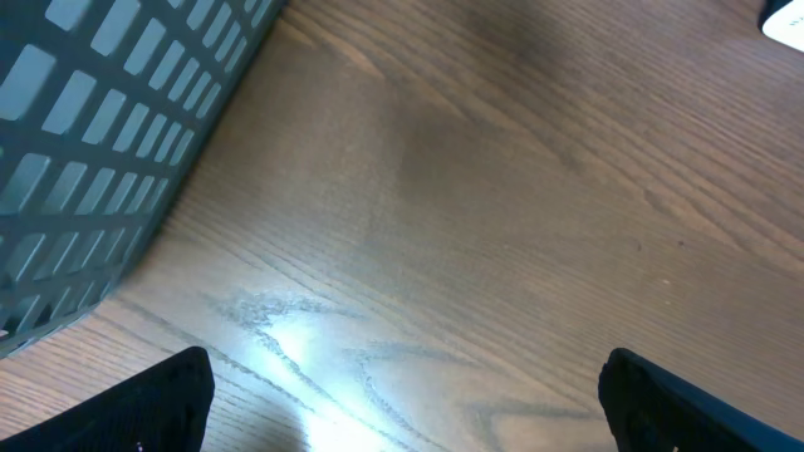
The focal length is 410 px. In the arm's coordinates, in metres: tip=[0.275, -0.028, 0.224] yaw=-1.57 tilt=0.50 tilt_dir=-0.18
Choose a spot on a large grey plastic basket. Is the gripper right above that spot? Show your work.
Large grey plastic basket: pixel (121, 68)
Spot straight below the gripper: (373, 278)
Gap right in the image ≈ -0.116 m
Gap up in the image ≈ 0.104 m
Image right, in the arm's axes = (cos(yaw), sin(yaw)) = (cos(-1.57), sin(-1.57)) = (0.001, -1.000)
Image up, in the arm's axes = (-sin(yaw), cos(yaw)) = (1.000, 0.001)
Move = gap right × image right + gap up × image up = -0.116 × (0.001, -1.000) + 0.104 × (1.000, 0.001) = (0.104, 0.116) m
Target = tip + move = (0.275, -0.028) + (0.104, 0.116) = (0.379, 0.088) m
Distance to move = √(0.104² + 0.116²) = 0.156 m
Lined up (within 0.02 m)? 0.156 ≥ 0.02, so no
